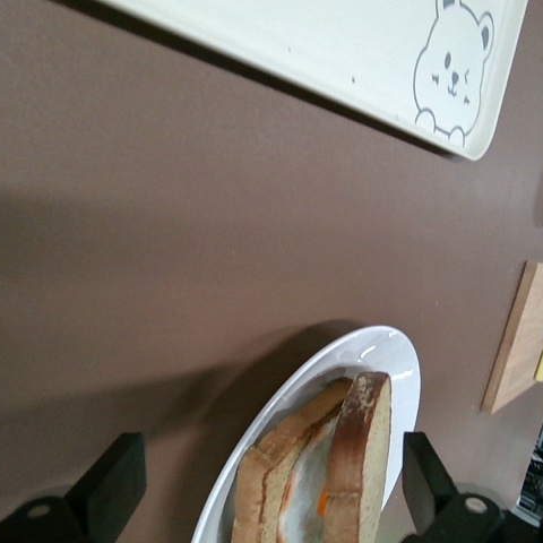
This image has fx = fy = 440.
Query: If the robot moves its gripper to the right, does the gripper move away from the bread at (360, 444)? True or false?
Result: false
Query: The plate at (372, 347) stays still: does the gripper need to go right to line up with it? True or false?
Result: true
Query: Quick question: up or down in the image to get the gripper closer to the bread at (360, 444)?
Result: down
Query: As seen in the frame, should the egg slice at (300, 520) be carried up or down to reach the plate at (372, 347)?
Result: up
